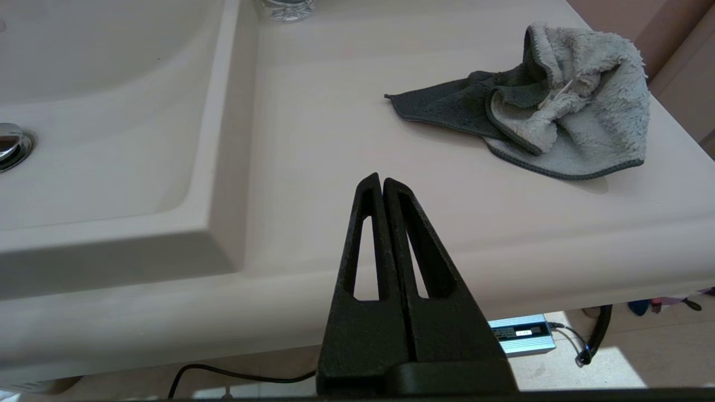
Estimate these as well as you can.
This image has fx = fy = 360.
Prompt: Is the counter @ column 335, row 146 at less than 76 centimeters from the camera? Yes or no?
Response: yes

